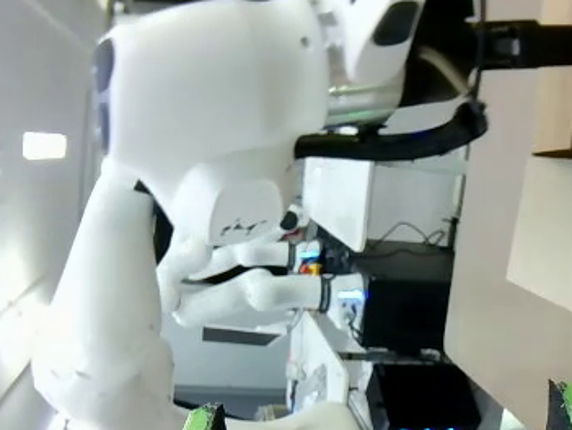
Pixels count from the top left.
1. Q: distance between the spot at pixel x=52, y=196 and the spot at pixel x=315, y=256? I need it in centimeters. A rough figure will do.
Close to 325 cm.
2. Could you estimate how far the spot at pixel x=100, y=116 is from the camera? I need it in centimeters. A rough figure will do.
I'd estimate 32 cm.
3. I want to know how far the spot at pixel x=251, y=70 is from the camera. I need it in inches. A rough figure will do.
Looks like 12 in.
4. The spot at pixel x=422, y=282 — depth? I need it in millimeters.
Its depth is about 1878 mm.
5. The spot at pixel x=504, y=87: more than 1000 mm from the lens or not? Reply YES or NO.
NO
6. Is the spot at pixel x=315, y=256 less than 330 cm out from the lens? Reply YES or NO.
YES
